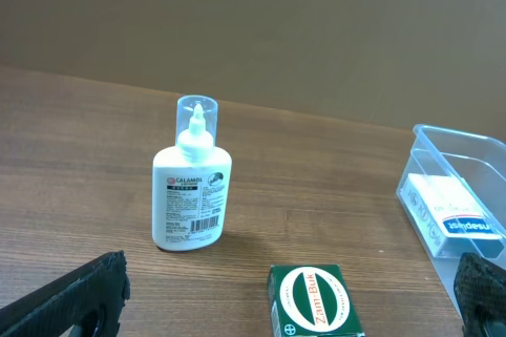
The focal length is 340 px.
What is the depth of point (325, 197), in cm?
42.7
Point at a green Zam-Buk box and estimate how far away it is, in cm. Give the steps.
Position in the image: (310, 299)
Edges: (270, 300), (351, 300)
Apparent span = 351 − 270 = 81 px
Real span ≈ 6.4 cm
Depth = focal length × real span / apparent span = 340 × 6.4 / 81 = 26.9 cm
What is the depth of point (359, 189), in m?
0.460
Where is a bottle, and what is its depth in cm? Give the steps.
Position in the image: (191, 164)
Edges: (152, 173), (230, 173)
Apparent span = 230 − 152 = 78 px
Real span ≈ 6.0 cm
Depth = focal length × real span / apparent span = 340 × 6.0 / 78 = 26.2 cm
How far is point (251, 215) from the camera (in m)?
0.371
